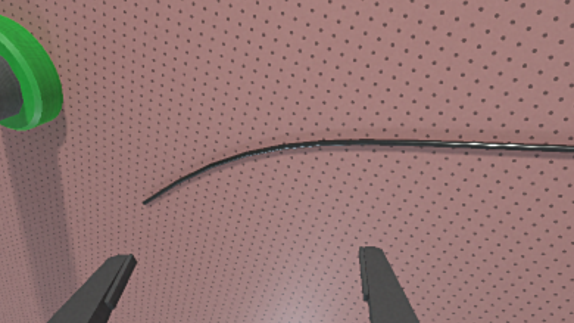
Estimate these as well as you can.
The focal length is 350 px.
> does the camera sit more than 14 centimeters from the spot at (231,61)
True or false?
true
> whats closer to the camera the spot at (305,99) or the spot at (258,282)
spot at (305,99)
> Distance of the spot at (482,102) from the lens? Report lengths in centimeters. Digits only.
17.3
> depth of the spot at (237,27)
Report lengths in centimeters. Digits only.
20.8
